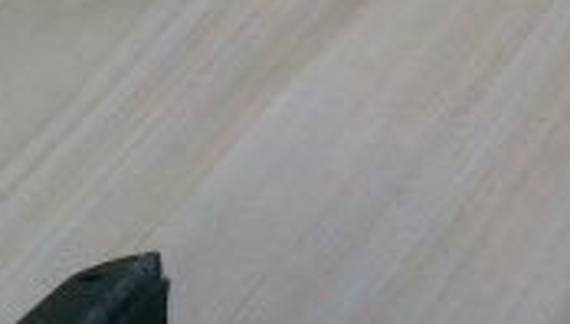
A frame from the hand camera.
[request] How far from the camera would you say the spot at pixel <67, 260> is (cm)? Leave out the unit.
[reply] 14.9
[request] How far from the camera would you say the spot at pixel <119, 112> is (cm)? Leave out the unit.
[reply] 17.0
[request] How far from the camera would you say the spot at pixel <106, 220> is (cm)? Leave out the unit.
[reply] 15.4
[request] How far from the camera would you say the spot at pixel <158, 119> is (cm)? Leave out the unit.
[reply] 16.8
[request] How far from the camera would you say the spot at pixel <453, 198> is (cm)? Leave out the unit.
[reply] 15.0
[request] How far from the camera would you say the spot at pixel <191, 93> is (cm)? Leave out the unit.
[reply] 17.2
